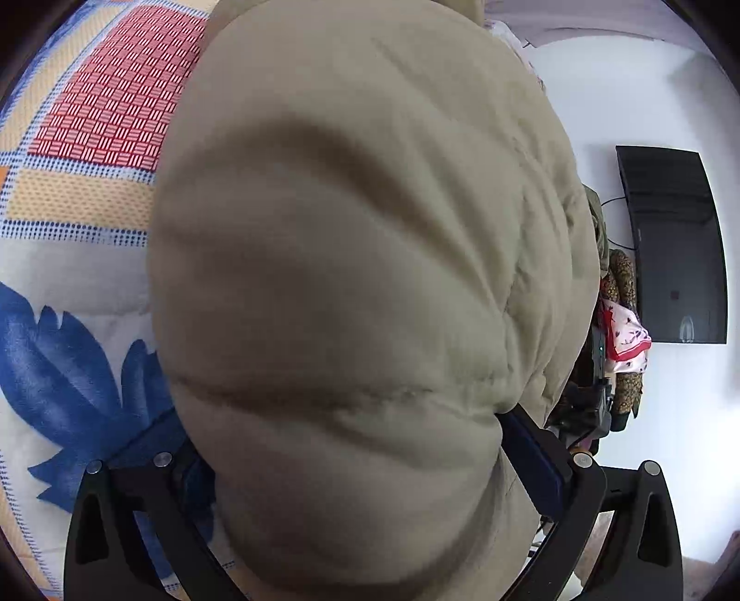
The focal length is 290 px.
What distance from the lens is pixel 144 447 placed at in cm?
6.6

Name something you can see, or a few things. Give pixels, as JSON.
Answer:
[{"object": "padded beige garment", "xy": [361, 287]}, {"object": "patterned quilt", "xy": [91, 137]}, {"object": "dark screen", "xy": [675, 249]}]

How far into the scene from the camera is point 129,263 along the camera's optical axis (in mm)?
68

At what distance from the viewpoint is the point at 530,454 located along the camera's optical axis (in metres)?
0.075

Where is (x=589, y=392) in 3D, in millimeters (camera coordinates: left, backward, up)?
(-193, -193, -68)

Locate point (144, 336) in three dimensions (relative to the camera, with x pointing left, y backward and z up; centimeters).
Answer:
(7.7, -7.4, -0.7)

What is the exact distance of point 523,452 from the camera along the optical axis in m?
0.079

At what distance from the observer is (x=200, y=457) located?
6.4 centimetres

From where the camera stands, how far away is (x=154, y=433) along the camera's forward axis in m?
0.070

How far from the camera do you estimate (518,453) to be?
0.082m

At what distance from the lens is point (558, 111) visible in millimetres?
687

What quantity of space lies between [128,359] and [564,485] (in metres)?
0.140

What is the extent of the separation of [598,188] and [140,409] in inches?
48.95
